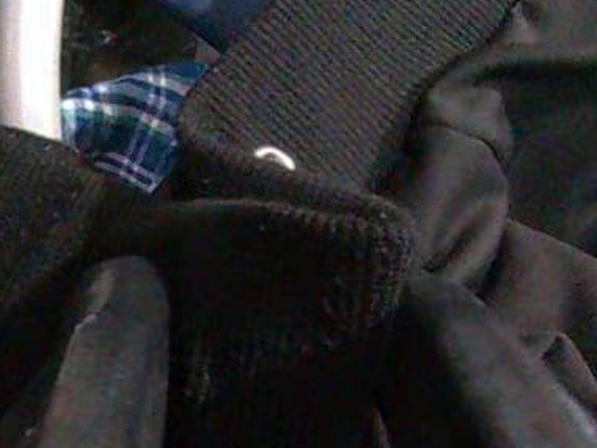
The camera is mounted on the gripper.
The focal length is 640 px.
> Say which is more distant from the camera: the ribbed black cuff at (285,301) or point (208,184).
That's point (208,184).
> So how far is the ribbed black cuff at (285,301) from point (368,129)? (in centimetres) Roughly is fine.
About 6cm, straight-line.
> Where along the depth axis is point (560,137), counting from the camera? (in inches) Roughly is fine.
That's 6in.
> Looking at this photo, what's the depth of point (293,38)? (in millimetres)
That's 129mm.
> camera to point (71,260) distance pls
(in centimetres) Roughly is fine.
About 10cm from the camera.
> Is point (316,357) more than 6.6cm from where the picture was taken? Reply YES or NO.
YES
